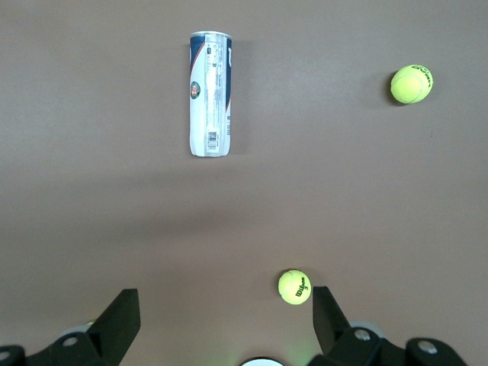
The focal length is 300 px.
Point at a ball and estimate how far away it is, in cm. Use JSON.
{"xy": [412, 83], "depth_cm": 51.0}
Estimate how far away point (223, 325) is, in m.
0.685
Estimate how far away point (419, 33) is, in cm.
54.3
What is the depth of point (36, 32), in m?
0.553
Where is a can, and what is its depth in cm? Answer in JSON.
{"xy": [210, 47], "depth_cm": 48.9}
